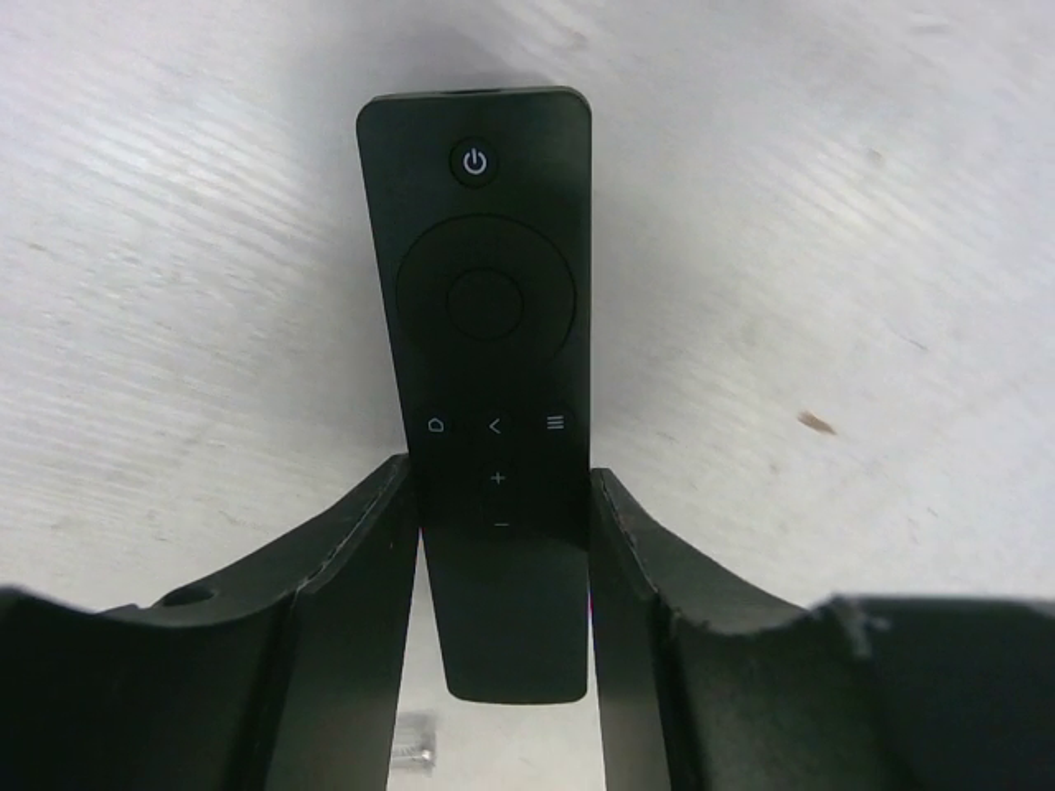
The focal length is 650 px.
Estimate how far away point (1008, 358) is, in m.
0.171
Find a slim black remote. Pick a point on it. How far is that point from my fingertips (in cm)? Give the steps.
Where the fingertips would meet: pixel (502, 477), depth ≈ 14.9 cm
Slim black remote: pixel (473, 173), depth ≈ 10.8 cm
Forward = object depth − fingertip depth = 10.8 − 14.9 = -4.1 cm
Right of the fingertips ≈ -0.3 cm
Down from the fingertips ≈ -5.5 cm
Distance = √(forward² + right² + down²) = √((-4.1)² + (-0.3)² + (-5.5)²) = 6.9 cm
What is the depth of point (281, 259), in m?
0.131
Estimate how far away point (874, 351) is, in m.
0.164
